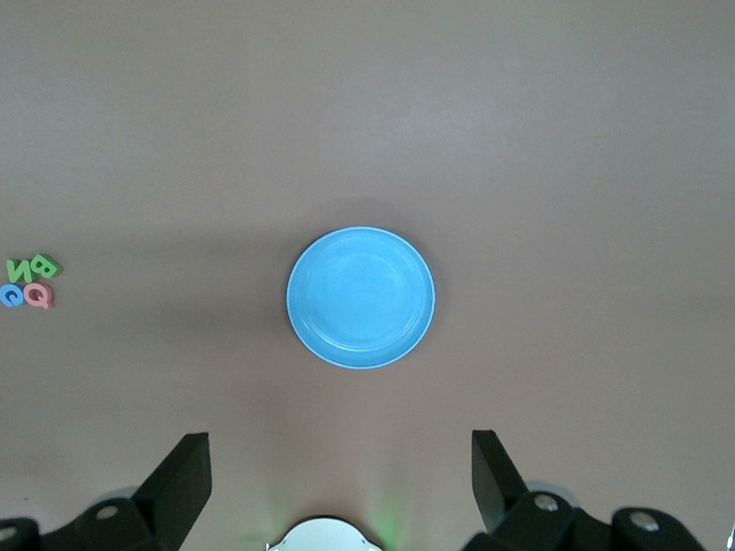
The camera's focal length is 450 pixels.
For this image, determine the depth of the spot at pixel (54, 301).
612 millimeters.

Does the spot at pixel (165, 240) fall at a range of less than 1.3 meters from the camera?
Yep.

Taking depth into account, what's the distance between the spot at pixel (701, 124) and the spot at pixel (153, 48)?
701 millimeters.

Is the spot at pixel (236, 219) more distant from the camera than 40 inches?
Nope.

